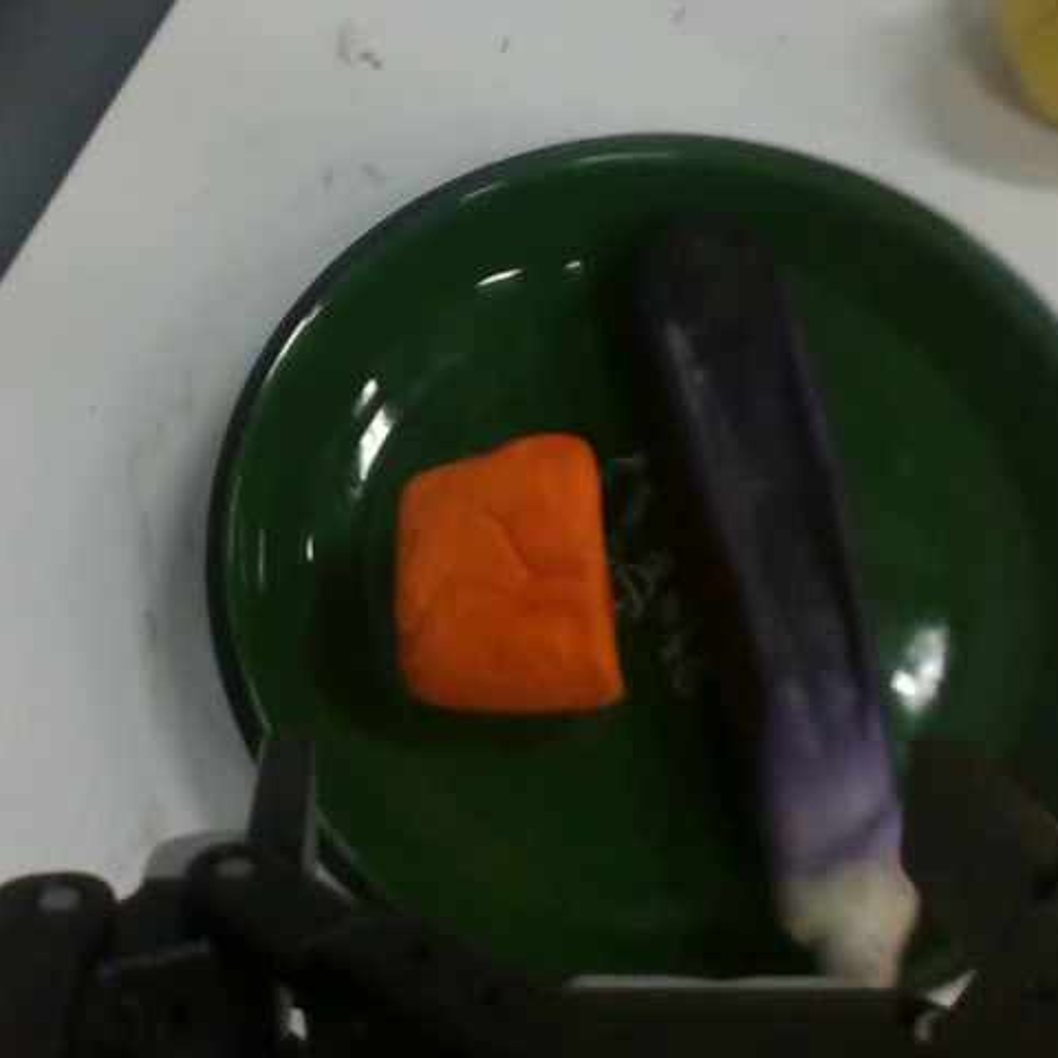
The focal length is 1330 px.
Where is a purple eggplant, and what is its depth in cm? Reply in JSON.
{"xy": [741, 413], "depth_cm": 30.9}
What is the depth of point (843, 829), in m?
0.273
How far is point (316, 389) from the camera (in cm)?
32.9
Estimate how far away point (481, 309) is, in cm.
34.6
